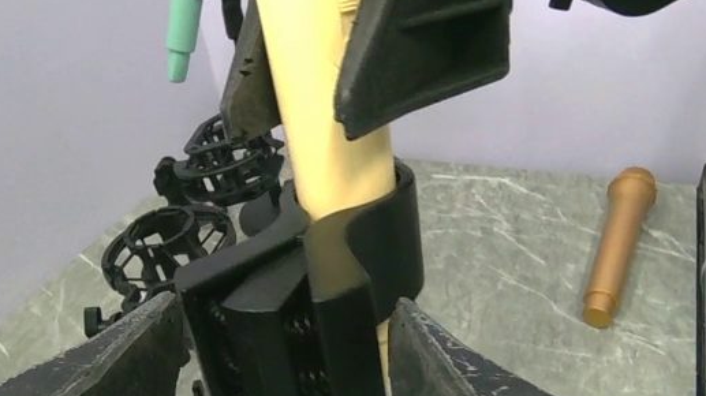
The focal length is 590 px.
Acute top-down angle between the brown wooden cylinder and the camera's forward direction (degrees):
35
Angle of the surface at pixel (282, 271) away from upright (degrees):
81
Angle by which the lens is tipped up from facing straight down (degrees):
58
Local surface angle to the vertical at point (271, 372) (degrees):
11
